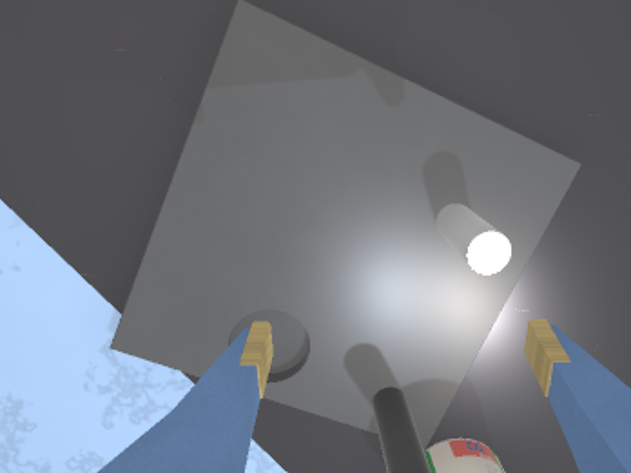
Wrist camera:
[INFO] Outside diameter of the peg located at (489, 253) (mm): 17
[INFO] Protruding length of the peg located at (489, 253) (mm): 46
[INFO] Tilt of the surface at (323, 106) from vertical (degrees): 90
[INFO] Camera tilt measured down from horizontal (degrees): 73
